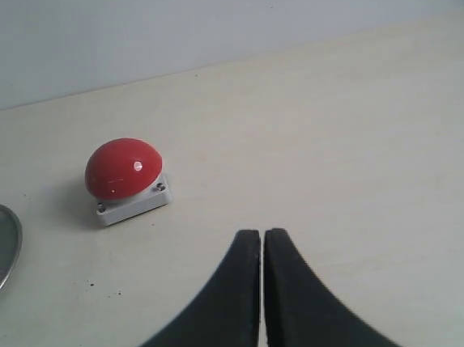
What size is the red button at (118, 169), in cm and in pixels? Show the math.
Actual size ≈ 8.2 cm
Endpoints: (86, 169), (161, 169)
Apparent size = 161 − 86 = 75 px
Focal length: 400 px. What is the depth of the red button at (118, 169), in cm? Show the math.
Distance = focal length × actual size ÷ apparent size = 400 × 8.2 ÷ 75 = 43.7 cm
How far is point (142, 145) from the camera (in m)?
0.47
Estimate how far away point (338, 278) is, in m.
0.38
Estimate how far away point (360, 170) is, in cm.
47.1
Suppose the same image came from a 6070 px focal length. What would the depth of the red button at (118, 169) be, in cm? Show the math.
Distance = focal length × actual size ÷ apparent size = 6070 × 8.2 ÷ 75 = 663.7 cm
